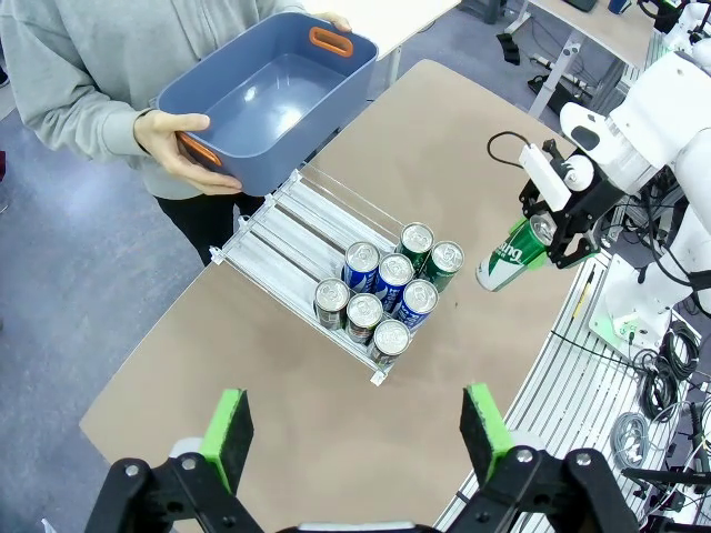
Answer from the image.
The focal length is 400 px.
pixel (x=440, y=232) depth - 768 millimeters
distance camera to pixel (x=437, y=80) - 944 millimeters
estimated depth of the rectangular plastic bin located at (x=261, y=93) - 576 millimeters
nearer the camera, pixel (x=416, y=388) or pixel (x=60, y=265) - pixel (x=416, y=388)
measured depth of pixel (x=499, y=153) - 862 millimeters
